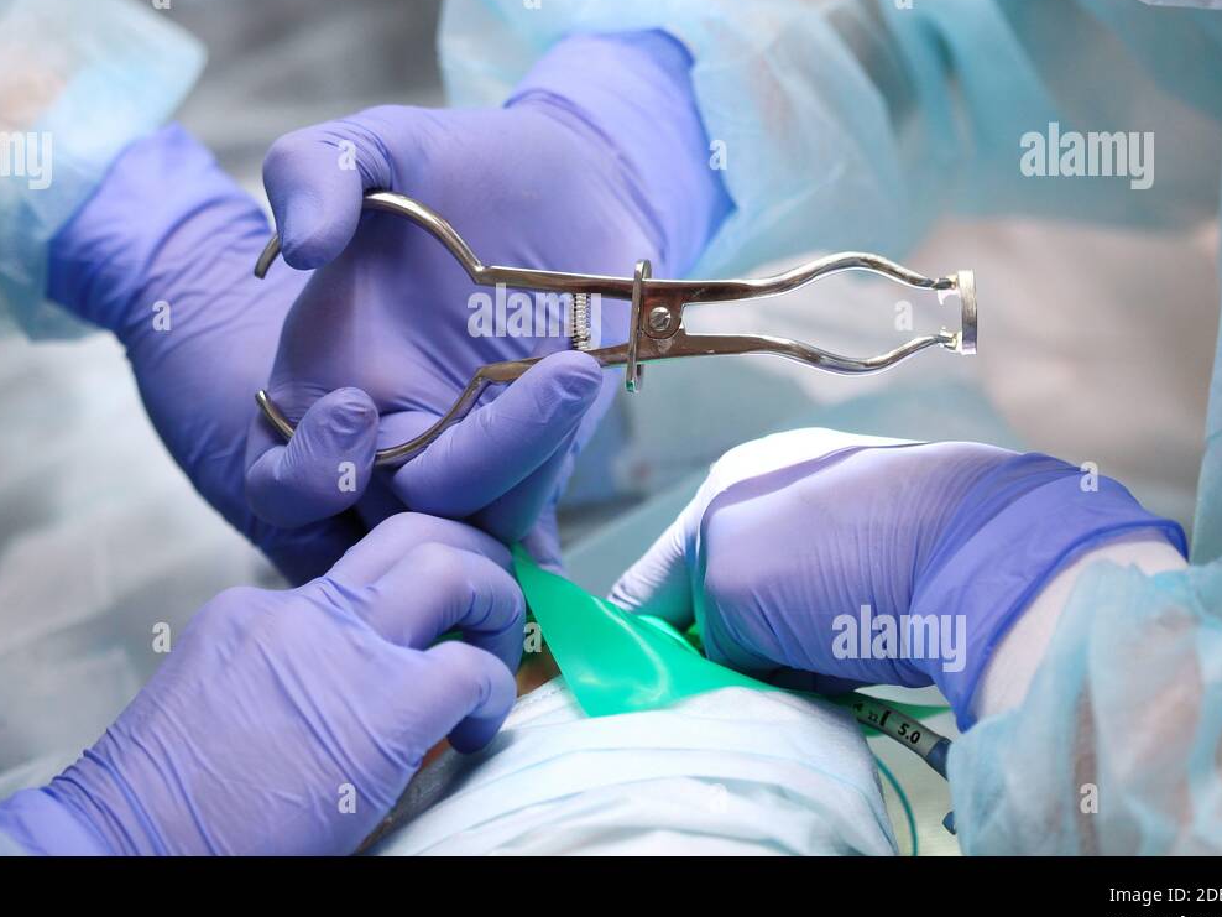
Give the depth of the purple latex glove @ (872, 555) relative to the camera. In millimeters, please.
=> 532 millimeters
